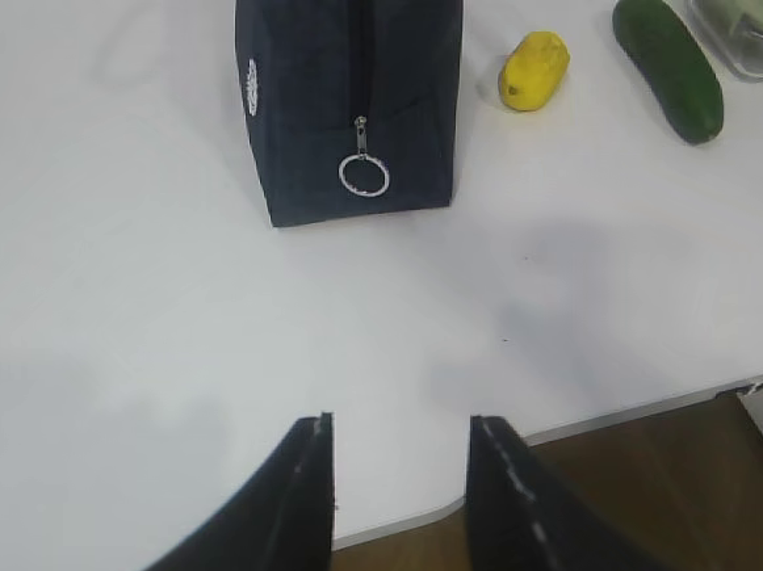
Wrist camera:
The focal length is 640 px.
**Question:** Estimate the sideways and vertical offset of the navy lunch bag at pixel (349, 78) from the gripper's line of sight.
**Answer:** 2.4 cm left and 5.7 cm up should do it.

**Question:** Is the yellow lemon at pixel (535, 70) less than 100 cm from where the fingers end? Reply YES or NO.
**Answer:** YES

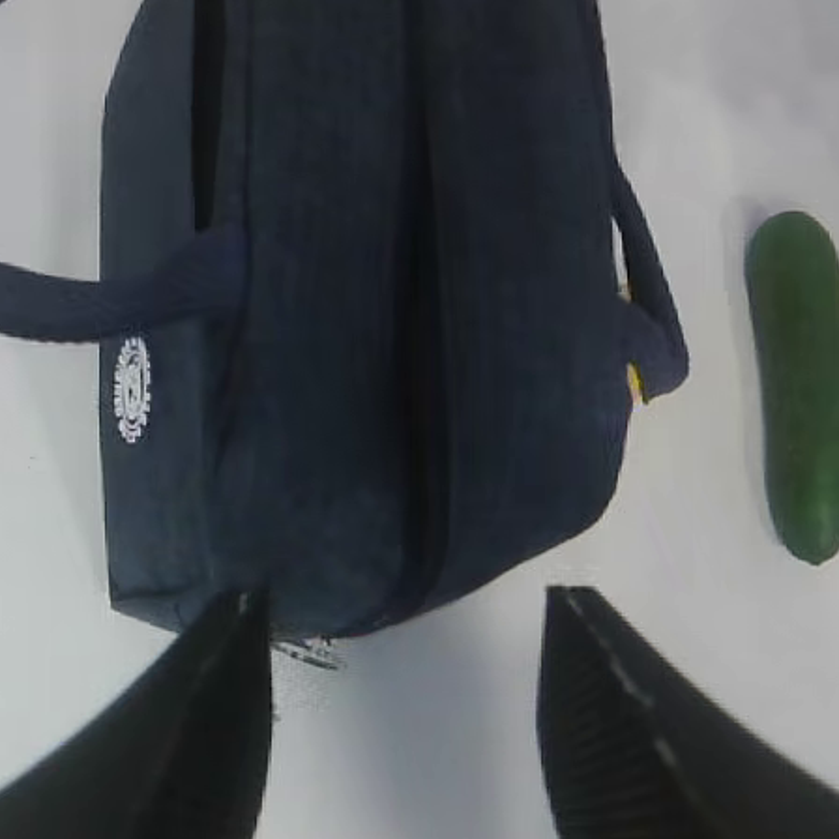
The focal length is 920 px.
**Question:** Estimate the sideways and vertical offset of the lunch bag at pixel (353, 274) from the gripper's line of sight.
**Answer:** 1.1 cm left and 2.9 cm up should do it.

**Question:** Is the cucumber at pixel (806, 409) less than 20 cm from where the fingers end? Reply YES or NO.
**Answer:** NO

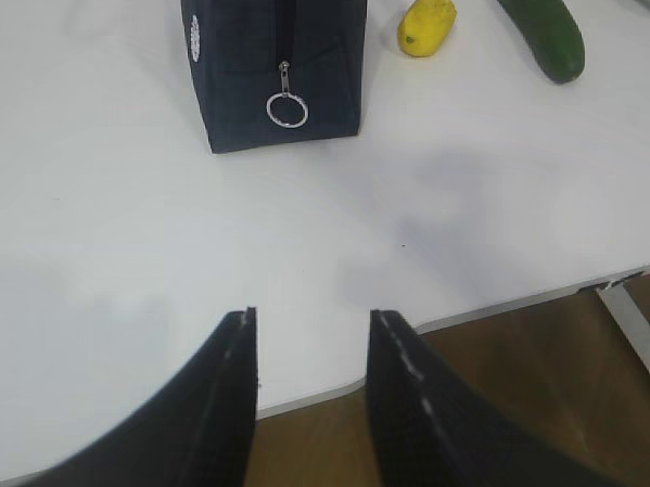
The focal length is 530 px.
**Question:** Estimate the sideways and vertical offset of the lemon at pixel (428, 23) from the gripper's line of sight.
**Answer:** 10.5 cm right and 5.6 cm up should do it.

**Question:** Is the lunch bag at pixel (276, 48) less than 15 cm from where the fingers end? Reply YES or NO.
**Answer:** NO

